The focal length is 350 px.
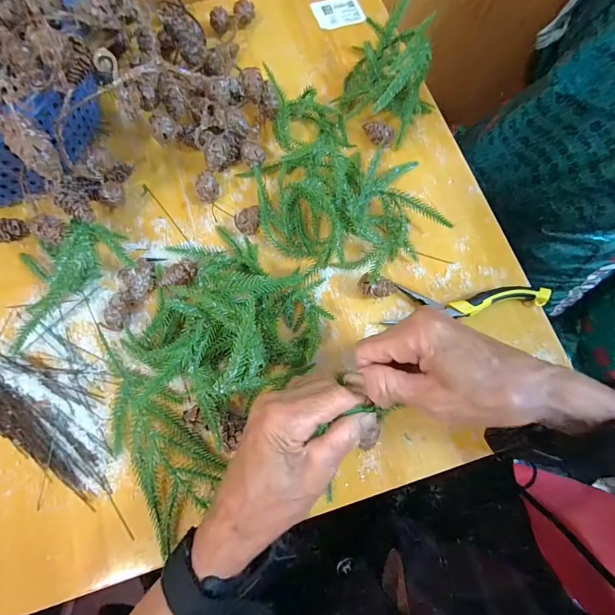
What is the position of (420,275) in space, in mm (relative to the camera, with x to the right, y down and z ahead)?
(110, -31, 343)

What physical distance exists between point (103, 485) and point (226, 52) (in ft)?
1.50

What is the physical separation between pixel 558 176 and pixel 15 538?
2.222 feet

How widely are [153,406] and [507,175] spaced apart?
1.778 ft

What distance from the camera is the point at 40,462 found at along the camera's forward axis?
29.1 centimetres

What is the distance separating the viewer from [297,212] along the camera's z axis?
0.35 meters

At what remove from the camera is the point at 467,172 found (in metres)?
0.38

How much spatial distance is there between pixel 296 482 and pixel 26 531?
0.793 feet

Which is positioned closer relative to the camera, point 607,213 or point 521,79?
point 607,213

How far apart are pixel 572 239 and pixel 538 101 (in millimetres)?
202

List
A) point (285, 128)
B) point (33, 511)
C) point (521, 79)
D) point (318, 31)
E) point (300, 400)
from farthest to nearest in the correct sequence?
point (521, 79)
point (318, 31)
point (285, 128)
point (33, 511)
point (300, 400)

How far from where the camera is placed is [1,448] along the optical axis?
0.29 meters

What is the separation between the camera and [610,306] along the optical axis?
56.5 centimetres

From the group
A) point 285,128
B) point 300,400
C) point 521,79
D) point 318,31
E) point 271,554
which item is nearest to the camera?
point 300,400

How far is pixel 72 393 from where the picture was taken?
11.92 inches

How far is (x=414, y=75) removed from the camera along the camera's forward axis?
34.7cm

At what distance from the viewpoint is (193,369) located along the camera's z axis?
0.872 ft

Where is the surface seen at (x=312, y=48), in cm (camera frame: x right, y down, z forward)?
(0.6, -31.7, 43.0)

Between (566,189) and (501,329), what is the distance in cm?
25.9

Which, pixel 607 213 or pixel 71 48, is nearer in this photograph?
pixel 71 48

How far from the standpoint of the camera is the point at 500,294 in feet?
1.07

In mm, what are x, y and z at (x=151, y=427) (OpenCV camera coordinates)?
(-128, 99, 291)

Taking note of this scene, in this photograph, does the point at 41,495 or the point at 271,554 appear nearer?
the point at 271,554
